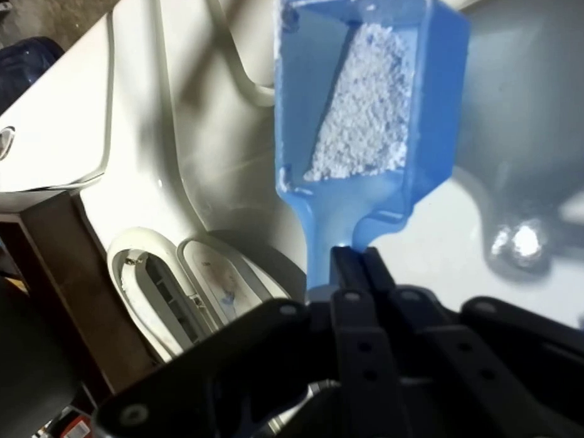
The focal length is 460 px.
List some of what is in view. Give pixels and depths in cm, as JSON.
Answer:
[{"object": "light blue scoop", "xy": [438, 111], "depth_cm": 16.2}]

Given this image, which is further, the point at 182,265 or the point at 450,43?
the point at 182,265

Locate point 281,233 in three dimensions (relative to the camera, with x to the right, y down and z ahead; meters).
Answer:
(-0.007, 0.010, 0.309)

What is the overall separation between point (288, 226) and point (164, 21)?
18.5 centimetres

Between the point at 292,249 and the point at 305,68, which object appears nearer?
the point at 305,68

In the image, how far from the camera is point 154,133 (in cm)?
35.5

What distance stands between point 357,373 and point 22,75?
6.092 feet

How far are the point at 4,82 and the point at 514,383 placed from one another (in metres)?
1.831

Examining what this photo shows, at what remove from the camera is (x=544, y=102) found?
192 mm

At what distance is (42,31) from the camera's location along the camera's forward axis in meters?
1.740

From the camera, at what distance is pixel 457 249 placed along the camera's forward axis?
24.3 cm

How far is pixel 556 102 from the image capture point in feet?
0.622

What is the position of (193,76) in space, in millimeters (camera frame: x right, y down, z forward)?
(-70, -101, 323)

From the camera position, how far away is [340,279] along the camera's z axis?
14.7 centimetres

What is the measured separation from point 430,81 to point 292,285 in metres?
0.192

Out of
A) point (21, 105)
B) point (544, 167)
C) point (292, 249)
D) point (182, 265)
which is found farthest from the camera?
point (21, 105)

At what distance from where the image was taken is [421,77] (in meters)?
0.155

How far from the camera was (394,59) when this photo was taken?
0.539ft
